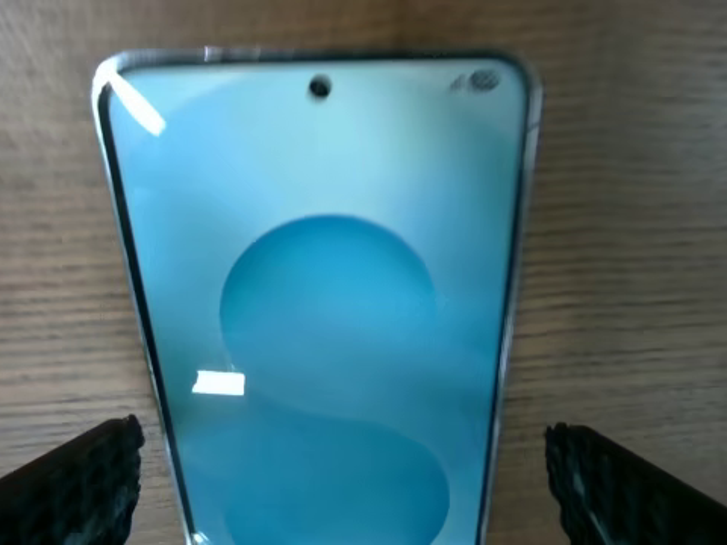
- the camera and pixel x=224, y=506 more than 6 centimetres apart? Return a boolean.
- true
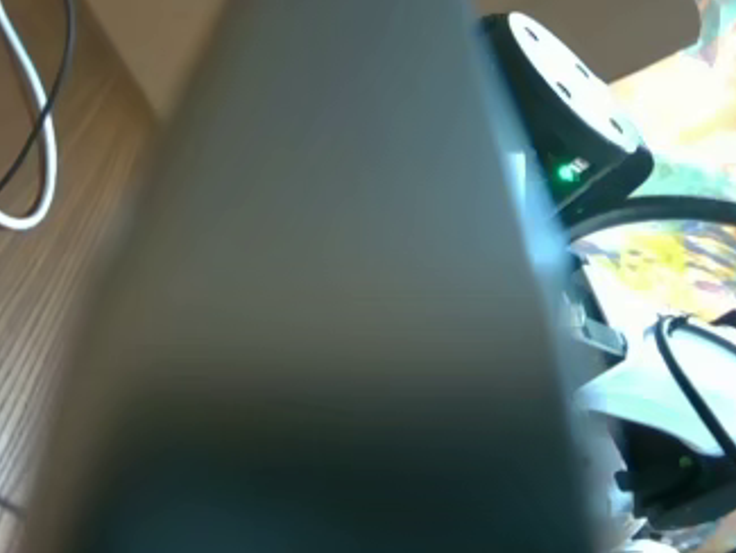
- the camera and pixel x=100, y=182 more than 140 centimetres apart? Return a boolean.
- false
